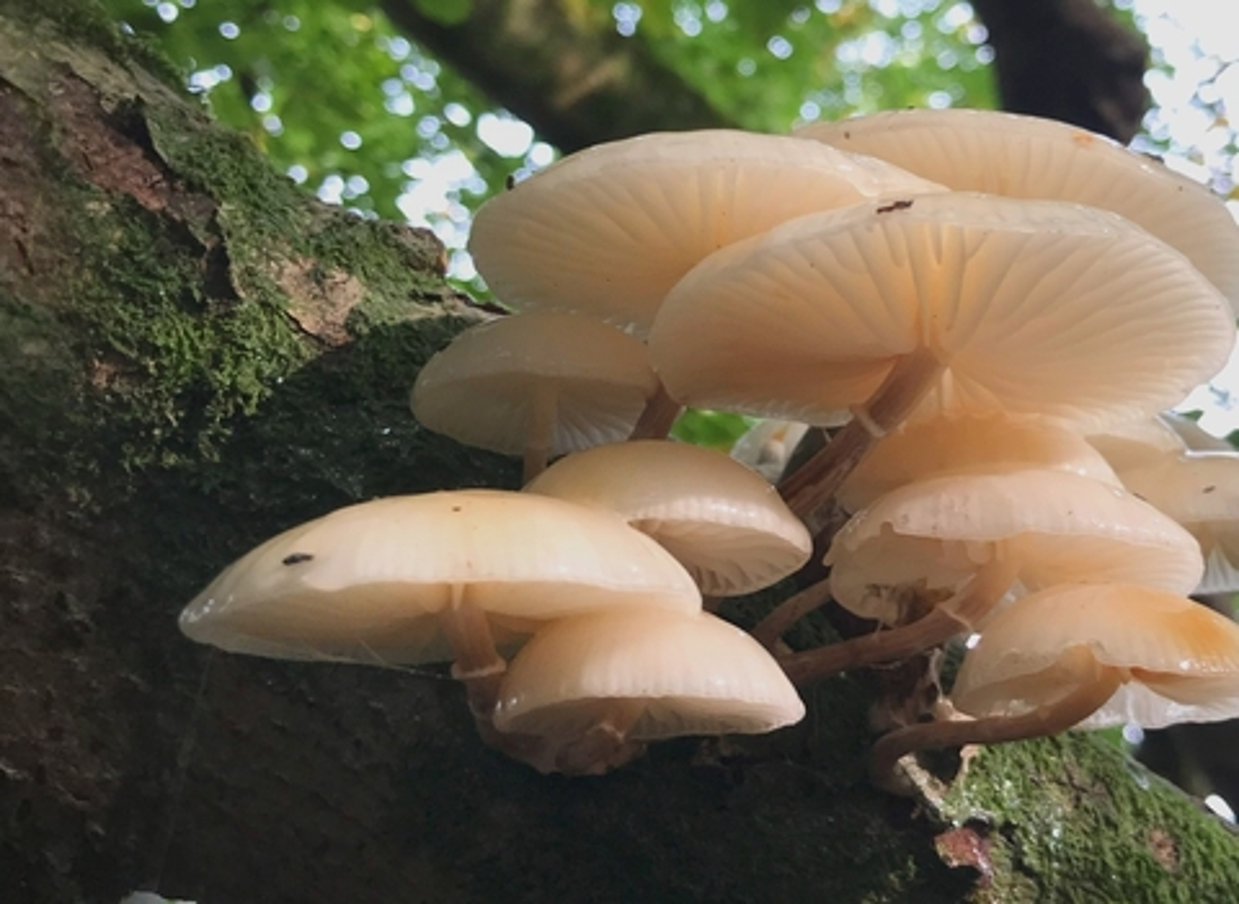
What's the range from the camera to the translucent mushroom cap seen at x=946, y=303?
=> about 22 centimetres
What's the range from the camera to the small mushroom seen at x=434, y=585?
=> about 20 centimetres
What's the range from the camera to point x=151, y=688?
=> about 23 centimetres
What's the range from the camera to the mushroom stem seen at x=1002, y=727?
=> about 23 centimetres
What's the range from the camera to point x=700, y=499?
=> about 21 centimetres
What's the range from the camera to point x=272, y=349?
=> about 25 centimetres
